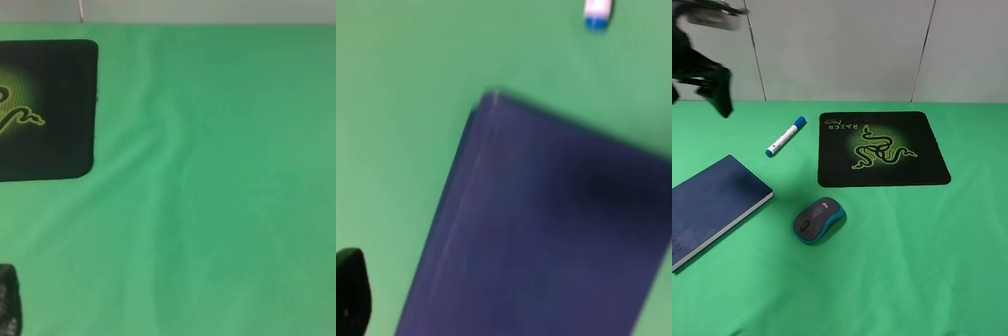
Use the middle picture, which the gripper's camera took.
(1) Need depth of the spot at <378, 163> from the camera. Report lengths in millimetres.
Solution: Approximately 306 mm.
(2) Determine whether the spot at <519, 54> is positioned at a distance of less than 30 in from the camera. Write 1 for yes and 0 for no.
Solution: 1
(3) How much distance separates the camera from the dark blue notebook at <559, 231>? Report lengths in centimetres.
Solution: Approximately 29.6 cm.
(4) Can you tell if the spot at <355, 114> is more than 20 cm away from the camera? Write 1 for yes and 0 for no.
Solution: 1
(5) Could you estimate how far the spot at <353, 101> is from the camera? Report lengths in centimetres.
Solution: Approximately 30.0 cm.
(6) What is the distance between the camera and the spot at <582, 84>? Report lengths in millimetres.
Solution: Approximately 292 mm.
